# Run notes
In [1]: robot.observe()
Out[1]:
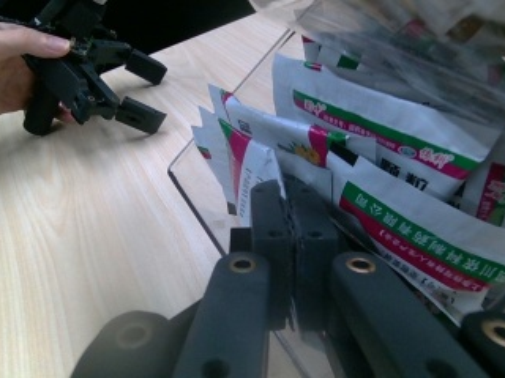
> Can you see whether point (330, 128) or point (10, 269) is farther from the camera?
Point (10, 269).
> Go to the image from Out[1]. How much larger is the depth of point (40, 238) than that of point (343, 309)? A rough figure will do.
19 centimetres.
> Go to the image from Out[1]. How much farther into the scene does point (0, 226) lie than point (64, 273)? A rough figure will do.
4 centimetres.
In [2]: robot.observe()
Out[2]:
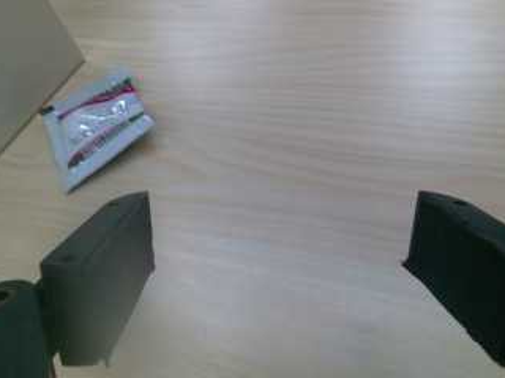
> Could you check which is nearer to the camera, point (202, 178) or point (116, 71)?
Point (202, 178).
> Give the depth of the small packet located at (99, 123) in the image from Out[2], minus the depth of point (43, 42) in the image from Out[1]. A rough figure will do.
-3 centimetres.
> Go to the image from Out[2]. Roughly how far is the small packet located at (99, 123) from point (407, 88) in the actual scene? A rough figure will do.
20 centimetres.
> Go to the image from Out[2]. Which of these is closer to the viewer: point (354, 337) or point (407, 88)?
Point (354, 337).
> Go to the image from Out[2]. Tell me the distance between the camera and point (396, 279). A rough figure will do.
16 centimetres.
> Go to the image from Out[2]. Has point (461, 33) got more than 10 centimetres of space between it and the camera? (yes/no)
Yes.
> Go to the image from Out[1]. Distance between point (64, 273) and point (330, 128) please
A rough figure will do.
20 centimetres.
